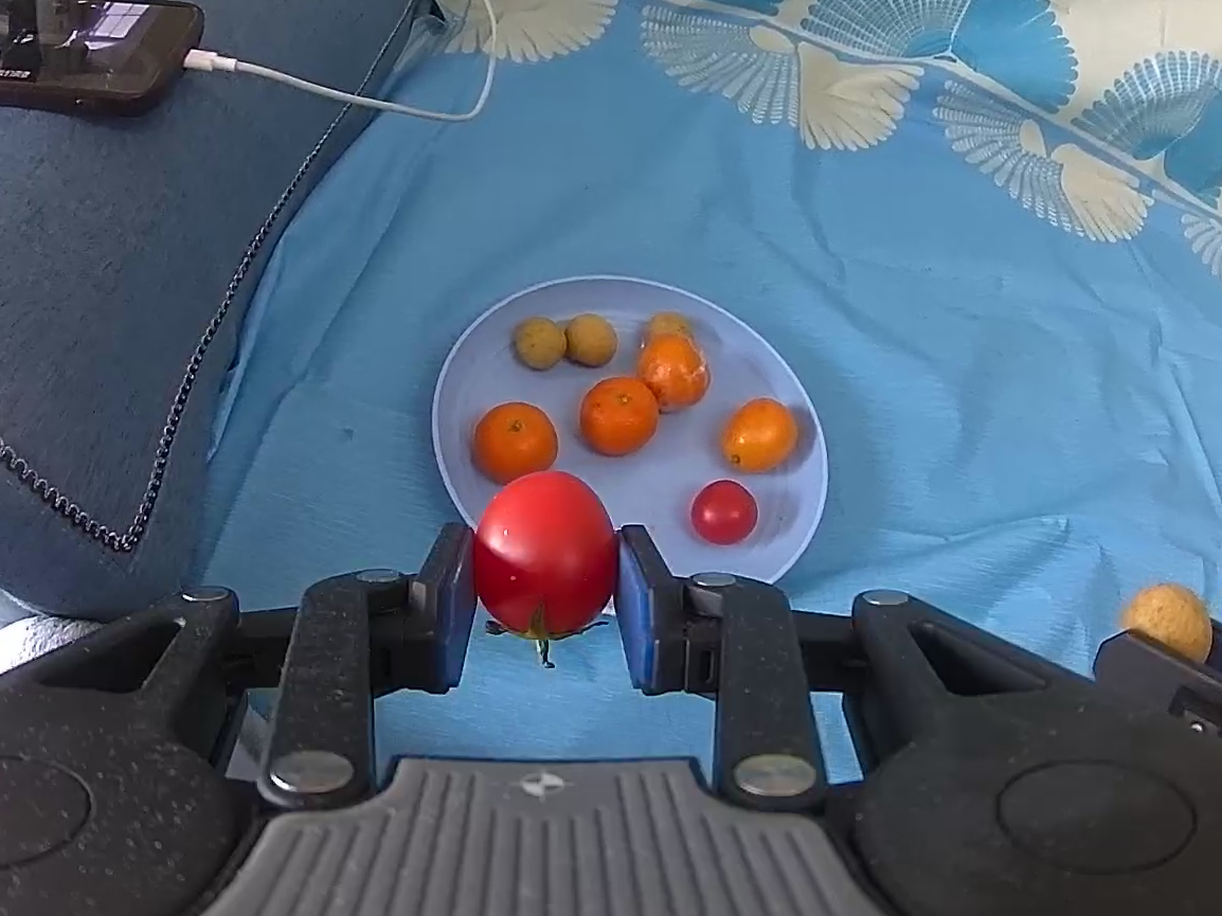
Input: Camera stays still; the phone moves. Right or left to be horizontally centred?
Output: right
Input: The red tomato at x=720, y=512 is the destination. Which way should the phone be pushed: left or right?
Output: right
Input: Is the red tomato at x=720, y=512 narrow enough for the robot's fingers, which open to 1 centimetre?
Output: no
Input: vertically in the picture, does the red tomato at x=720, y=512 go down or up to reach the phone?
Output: up
